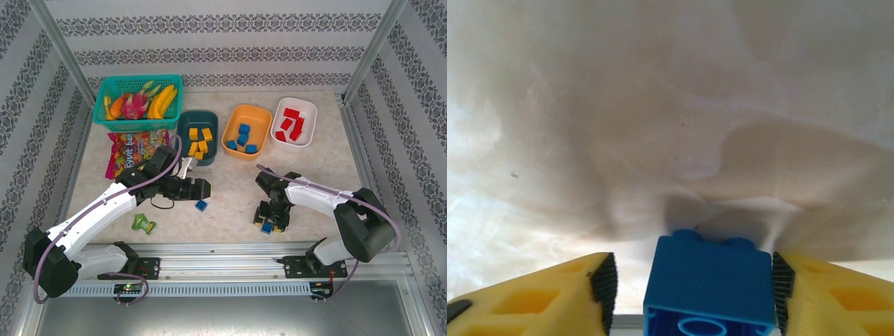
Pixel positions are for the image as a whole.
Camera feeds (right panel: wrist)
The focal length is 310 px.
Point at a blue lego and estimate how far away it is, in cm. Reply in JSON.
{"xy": [709, 290], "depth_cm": 7.5}
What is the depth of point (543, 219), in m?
0.097
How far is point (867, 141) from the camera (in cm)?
6.4
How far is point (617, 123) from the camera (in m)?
0.069
